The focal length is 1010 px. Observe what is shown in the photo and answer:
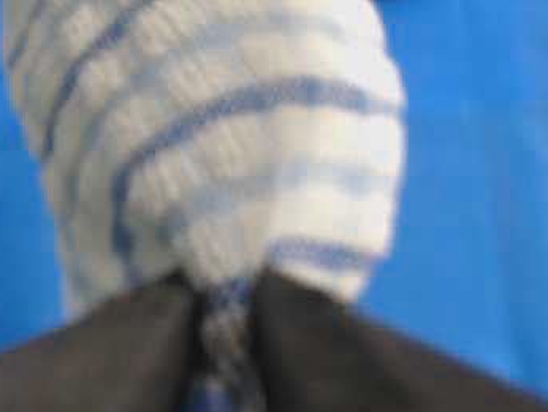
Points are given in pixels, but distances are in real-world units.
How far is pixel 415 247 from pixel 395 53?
0.524 ft

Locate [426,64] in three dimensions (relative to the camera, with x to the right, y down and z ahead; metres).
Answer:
(0.108, -0.100, 0.725)

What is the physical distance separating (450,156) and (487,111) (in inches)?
1.76

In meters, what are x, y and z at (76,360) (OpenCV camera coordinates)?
(-0.021, 0.017, 0.108)

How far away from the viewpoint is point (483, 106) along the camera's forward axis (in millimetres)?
703

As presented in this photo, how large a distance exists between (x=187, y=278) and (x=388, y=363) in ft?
0.155

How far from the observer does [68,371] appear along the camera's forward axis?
10.4 centimetres

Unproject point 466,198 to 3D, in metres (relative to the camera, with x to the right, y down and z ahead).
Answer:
(0.125, -0.004, 0.666)

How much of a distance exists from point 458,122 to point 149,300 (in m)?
0.585

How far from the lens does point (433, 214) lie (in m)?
0.661

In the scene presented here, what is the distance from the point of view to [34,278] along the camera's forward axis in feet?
2.152

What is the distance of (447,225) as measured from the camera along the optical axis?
0.656m

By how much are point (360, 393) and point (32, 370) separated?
1.36 inches

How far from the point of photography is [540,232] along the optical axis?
0.649 m

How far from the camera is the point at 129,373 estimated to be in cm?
10.5

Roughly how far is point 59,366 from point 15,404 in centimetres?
1.1

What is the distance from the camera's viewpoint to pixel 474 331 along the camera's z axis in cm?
61.6

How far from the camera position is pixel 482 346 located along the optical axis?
61.1 cm
